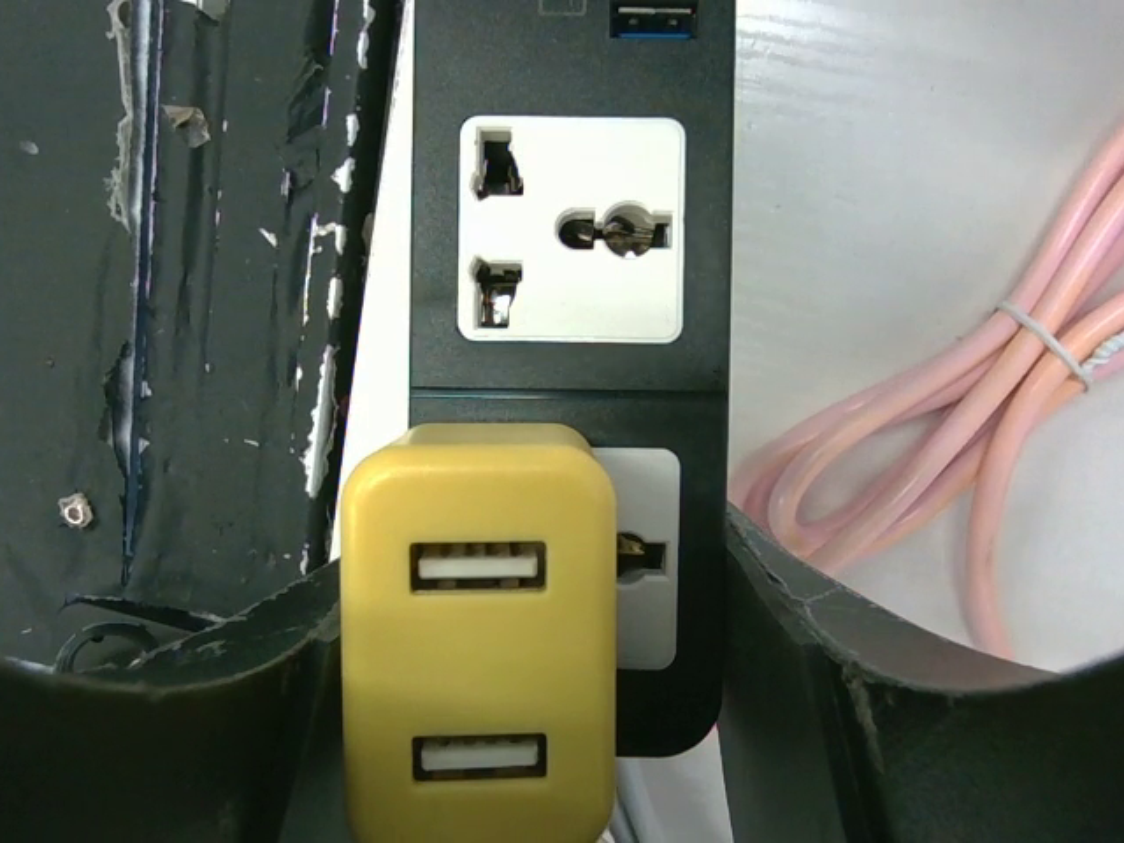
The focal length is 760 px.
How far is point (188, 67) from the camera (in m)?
0.21
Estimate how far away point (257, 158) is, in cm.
21.1
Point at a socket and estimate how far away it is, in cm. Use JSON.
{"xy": [571, 180], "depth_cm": 11.2}
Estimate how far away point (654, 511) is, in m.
0.11
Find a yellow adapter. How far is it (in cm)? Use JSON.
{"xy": [478, 504], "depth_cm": 6.9}
